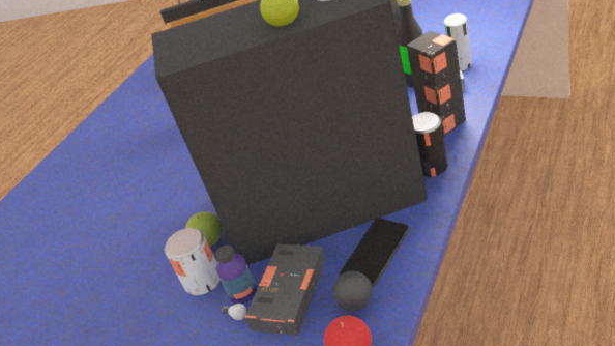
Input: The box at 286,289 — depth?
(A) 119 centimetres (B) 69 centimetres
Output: (A) 119 centimetres
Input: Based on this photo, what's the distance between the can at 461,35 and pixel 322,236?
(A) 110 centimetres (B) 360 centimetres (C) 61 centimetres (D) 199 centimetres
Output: (C) 61 centimetres
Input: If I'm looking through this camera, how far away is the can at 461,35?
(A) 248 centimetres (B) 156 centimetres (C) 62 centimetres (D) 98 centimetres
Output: (B) 156 centimetres
